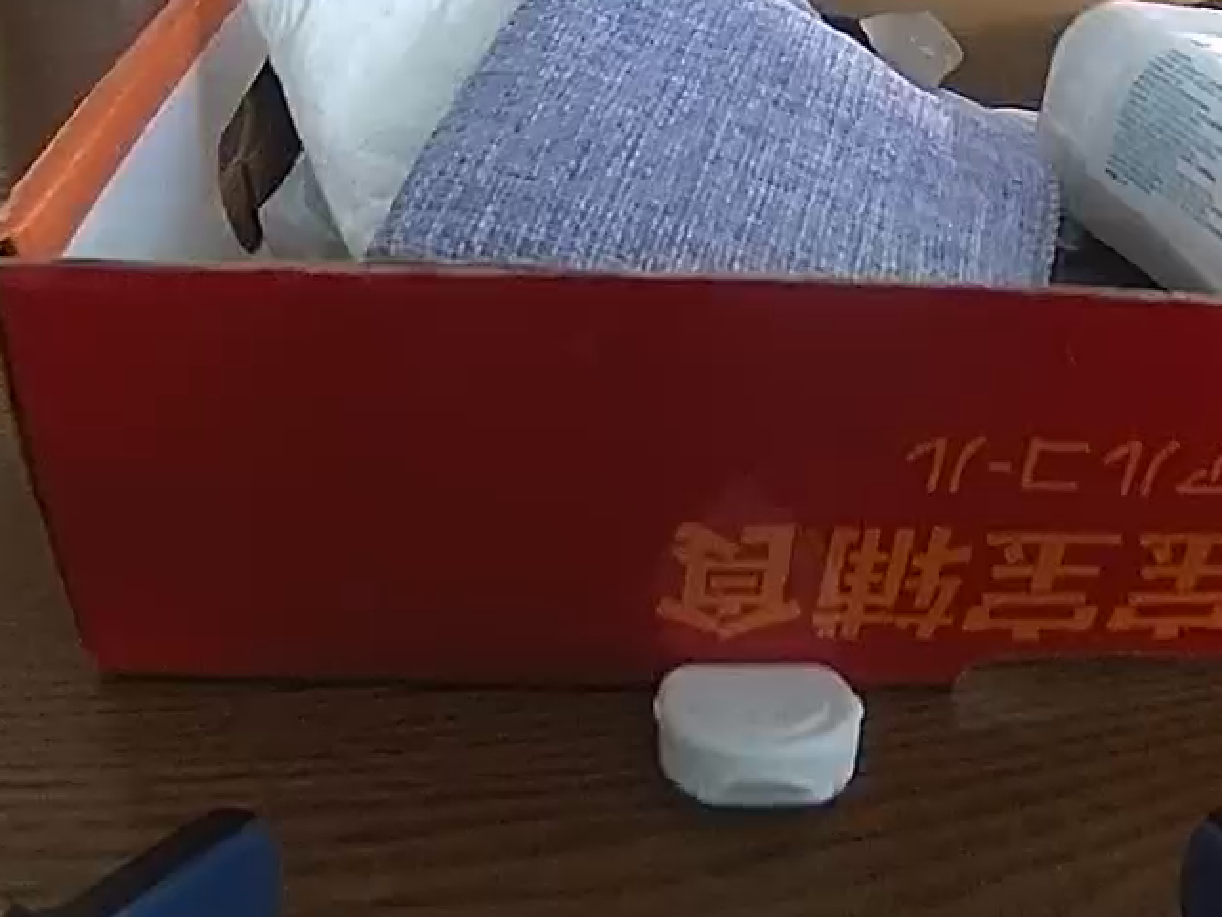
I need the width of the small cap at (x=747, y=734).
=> Something like 2.6 cm.
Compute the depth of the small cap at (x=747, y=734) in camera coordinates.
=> I'd say 18.3 cm.
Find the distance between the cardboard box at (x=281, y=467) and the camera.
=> The cardboard box at (x=281, y=467) sits about 17.6 cm away.
